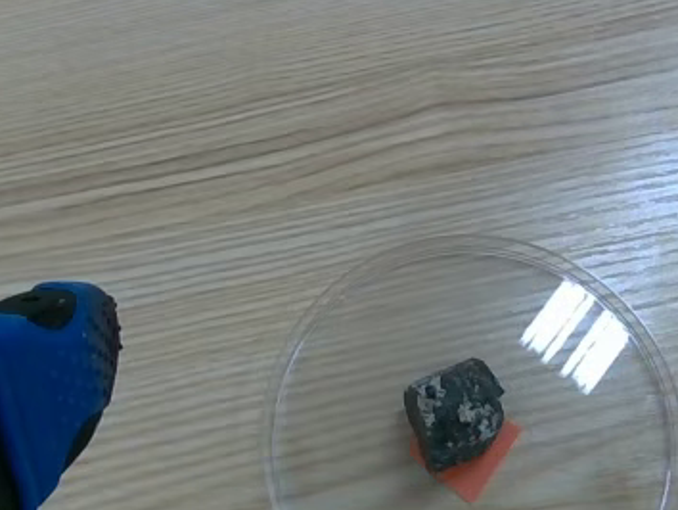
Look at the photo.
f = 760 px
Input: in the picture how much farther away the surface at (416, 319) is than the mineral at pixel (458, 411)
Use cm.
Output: 2.5 centimeters
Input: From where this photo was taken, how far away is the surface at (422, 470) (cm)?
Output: 17.1 centimeters
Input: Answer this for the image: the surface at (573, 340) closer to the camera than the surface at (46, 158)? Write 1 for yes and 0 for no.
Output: 1
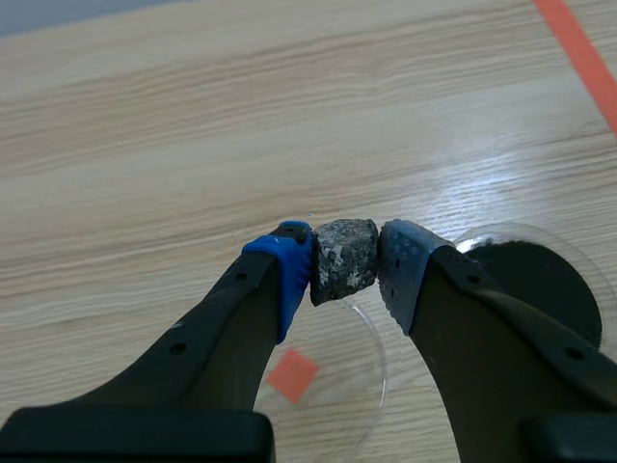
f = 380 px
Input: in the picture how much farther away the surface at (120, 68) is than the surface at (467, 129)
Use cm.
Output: 4.8 centimeters
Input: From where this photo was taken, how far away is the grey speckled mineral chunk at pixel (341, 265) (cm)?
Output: 14.1 centimeters
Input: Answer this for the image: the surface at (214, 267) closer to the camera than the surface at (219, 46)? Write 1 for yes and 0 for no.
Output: 1
